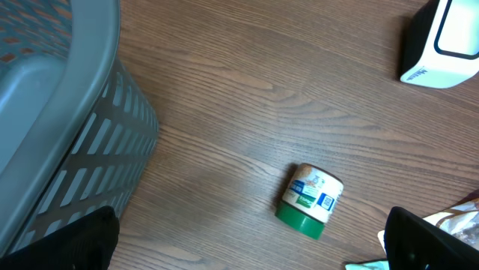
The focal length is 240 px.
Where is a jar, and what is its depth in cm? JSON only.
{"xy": [310, 199], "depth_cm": 30.8}
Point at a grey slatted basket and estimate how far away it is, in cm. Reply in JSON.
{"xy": [60, 112], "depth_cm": 9.6}
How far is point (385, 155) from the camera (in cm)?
38.6
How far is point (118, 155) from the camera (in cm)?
21.0
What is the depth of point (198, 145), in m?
0.37
